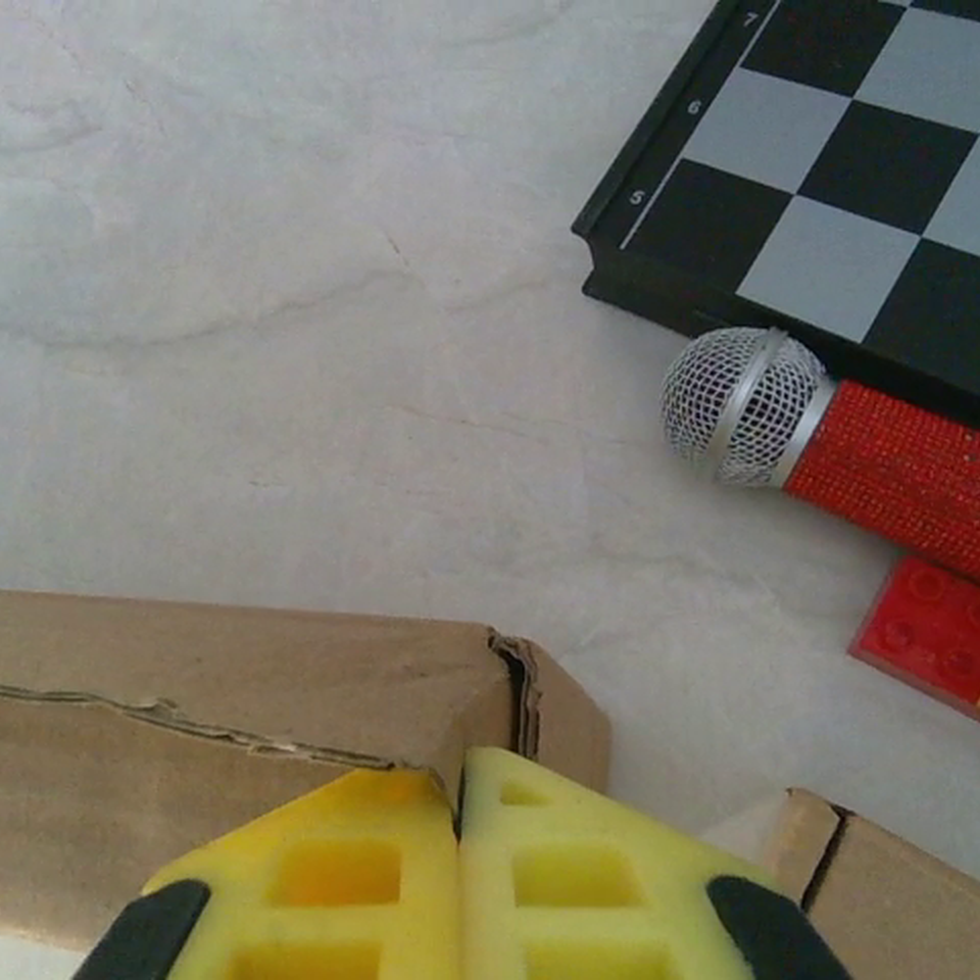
### So is the red microphone near (883, 460) left of the fingers, or right of them? Answer in a sentence.
Relative to my fingers, the red microphone near (883, 460) is on my right.

### If the end effector travels 20 centimeters straight along where it's pointed, does it stop short of the red microphone near (883, 460)? (Y/N)
N

